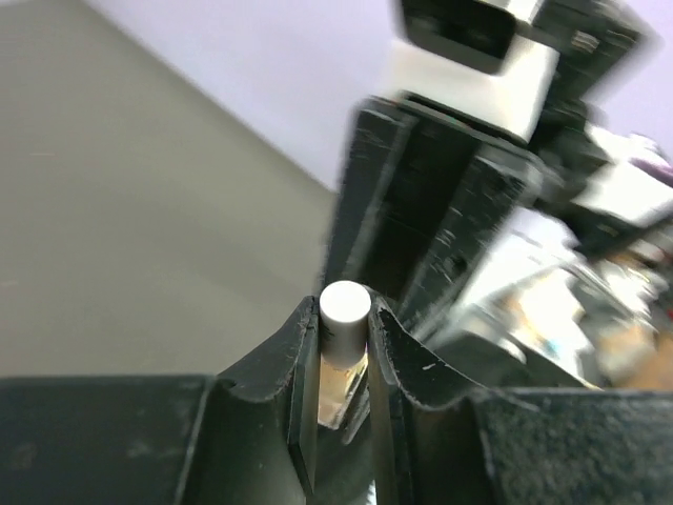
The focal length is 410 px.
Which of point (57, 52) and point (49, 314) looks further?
point (57, 52)

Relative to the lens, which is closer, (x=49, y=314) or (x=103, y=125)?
(x=49, y=314)

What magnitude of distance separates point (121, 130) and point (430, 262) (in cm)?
60.9

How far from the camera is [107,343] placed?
1.479ft

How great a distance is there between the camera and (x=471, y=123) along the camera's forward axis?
0.159 metres

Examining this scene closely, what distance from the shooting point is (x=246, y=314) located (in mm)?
566

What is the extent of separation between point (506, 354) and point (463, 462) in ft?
2.626

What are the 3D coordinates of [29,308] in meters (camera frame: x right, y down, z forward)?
(-0.328, 0.058, 0.427)

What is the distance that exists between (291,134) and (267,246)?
27.5 centimetres

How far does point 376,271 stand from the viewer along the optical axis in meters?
0.203

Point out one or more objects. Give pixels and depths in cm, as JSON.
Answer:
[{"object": "white cap", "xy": [346, 307], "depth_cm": 12.7}]

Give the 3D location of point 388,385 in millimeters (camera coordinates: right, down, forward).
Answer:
(9, 24, 75)

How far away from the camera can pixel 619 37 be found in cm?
17.4

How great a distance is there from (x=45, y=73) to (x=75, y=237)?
0.928 ft

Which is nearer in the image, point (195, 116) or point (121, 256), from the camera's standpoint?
point (121, 256)

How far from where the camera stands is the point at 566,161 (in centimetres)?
24.3

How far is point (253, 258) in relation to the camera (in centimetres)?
62.3

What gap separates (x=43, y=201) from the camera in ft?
1.614
